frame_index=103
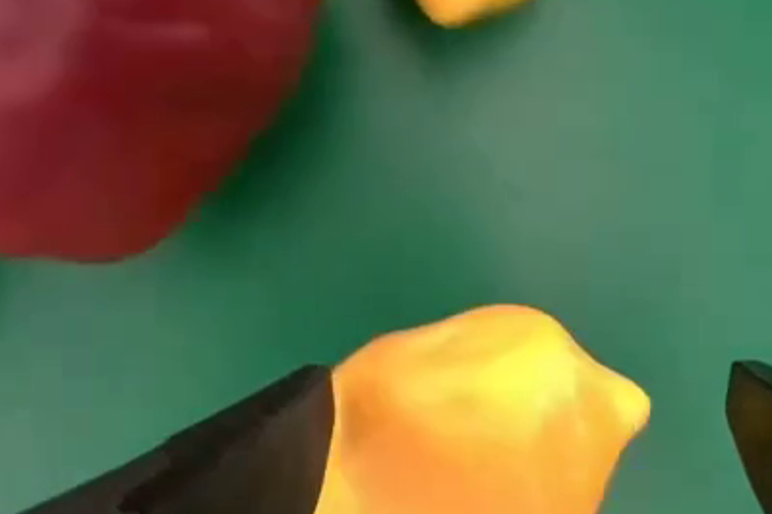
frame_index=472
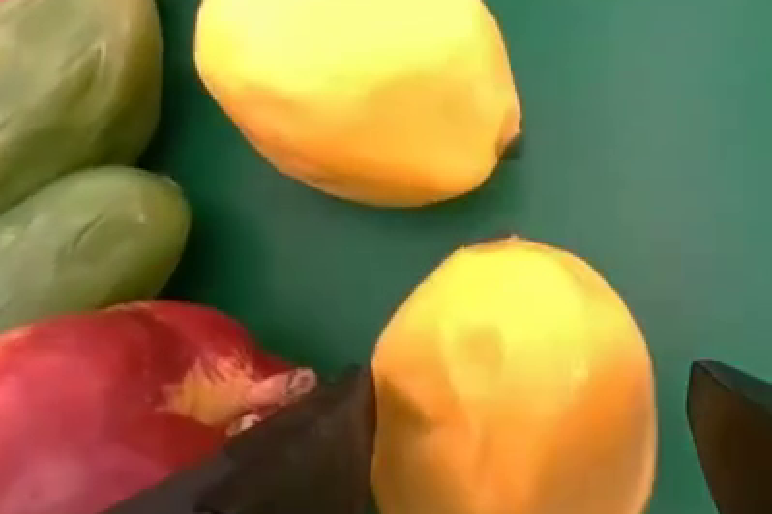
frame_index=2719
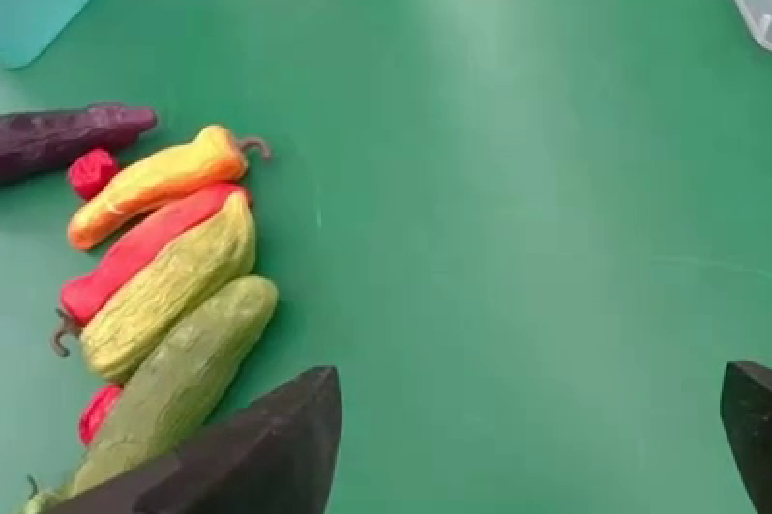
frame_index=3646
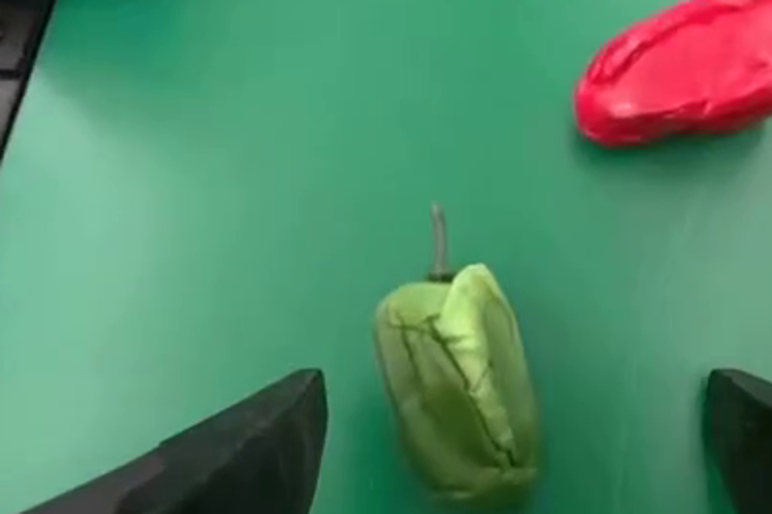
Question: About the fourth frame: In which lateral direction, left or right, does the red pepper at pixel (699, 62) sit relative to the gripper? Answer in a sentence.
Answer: For the red pepper at pixel (699, 62), it's right.

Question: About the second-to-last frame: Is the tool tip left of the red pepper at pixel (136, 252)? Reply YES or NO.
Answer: NO.

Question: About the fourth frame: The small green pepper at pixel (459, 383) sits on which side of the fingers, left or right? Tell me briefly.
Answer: Confirmed: left.

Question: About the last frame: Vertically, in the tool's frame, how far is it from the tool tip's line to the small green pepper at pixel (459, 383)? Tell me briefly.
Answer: Should be 0.008 metres up.

